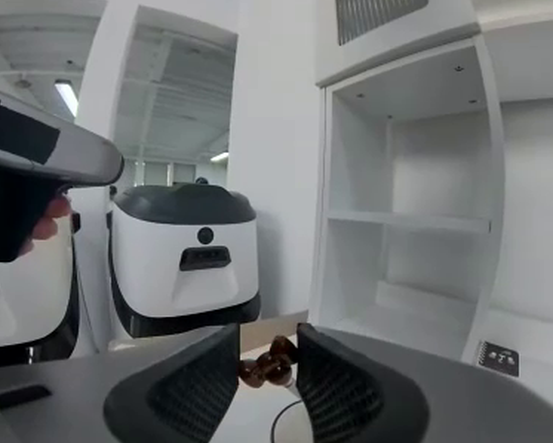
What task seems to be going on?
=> A gripper seems to be picking up or moving a few small brown, rounded items.
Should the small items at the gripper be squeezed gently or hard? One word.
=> Gently
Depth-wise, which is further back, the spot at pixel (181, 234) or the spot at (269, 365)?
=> The spot at pixel (181, 234).
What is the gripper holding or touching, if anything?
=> It appears to be holding some shiny, brown, rounded items between its black fingers.
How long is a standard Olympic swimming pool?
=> 50 metres
